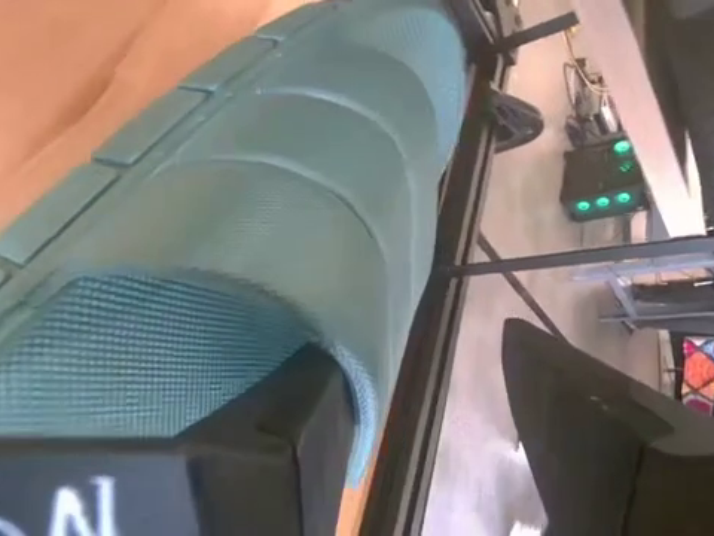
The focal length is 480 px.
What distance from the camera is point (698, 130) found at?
14.1 centimetres

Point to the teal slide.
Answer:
(244, 224)

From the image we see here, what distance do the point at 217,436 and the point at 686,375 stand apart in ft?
17.316

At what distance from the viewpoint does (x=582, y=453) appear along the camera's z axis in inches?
2.82

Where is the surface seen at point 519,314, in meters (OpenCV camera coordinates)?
(0.785, 0.225, 2.302)

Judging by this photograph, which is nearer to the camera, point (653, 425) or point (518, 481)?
point (653, 425)

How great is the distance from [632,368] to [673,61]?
4.152 m

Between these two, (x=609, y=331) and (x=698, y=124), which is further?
(x=609, y=331)

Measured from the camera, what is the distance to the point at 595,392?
70 mm

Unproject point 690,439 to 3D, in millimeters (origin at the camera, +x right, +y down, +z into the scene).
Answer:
(40, 21, 56)

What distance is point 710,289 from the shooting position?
2.852m

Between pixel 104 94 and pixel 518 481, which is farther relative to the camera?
pixel 518 481

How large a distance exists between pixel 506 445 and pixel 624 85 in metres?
2.145

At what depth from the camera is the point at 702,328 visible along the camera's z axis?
3087mm

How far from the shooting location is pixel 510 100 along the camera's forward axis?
1.172ft

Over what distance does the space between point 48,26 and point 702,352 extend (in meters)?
5.355

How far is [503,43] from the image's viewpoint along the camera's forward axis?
0.378 meters

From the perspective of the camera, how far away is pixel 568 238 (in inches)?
115.41
